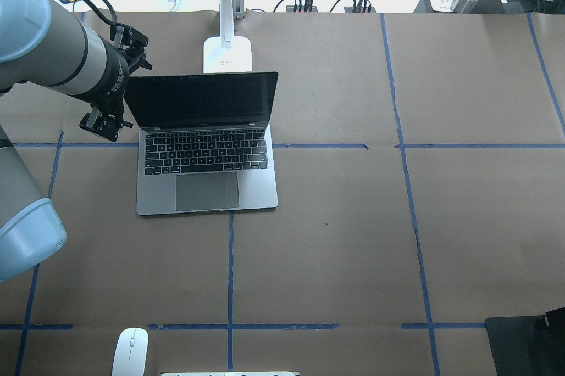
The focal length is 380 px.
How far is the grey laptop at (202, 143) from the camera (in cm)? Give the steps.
Endpoints: (137, 145), (268, 141)
Physical span: about 30.3 cm
Span in pixels = sqrt((268 - 137)^2 + (145 - 141)^2) = 131 px
Distance = focal length * physical span / span in pixels = 380 * 30.3 / 131 = 87.9 cm
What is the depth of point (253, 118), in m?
0.91
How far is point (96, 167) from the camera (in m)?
0.87
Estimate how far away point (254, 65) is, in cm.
98.0
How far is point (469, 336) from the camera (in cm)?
75.7
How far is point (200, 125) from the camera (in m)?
0.90
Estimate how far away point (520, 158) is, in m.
0.89
